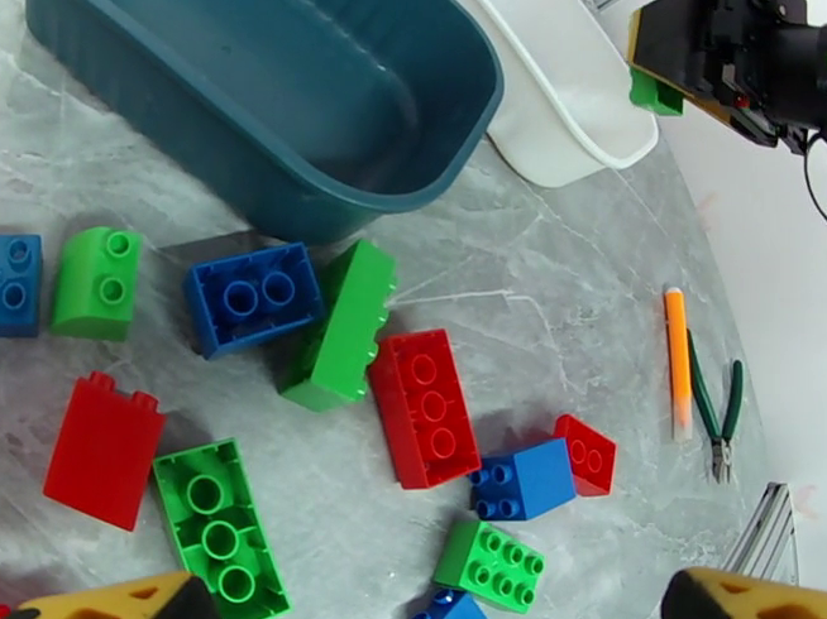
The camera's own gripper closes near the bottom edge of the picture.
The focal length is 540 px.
### What would it take, sideways and vertically, for the arm to point at the dark teal tray at column 267, row 202?
A. left: 0.066 metres; down: 0.046 metres
B. right: 0.066 metres; up: 0.046 metres
C. left: 0.066 metres; up: 0.046 metres
D. right: 0.066 metres; down: 0.046 metres
C.

### Tell the distance of the fingers tips to the orange marker at column 678, row 360.
A. 0.177 metres
B. 0.370 metres
B.

### How far sideways must you move the gripper to be aligned with the legos at column 426, row 404?
Left: 0.008 metres.

### Give me the depth of the dark teal tray at column 267, row 202.
A. 0.363 metres
B. 0.187 metres
B.

### What's the z-distance of the legos at column 426, row 404 from the camera?
A. 0.230 metres
B. 0.158 metres
A.

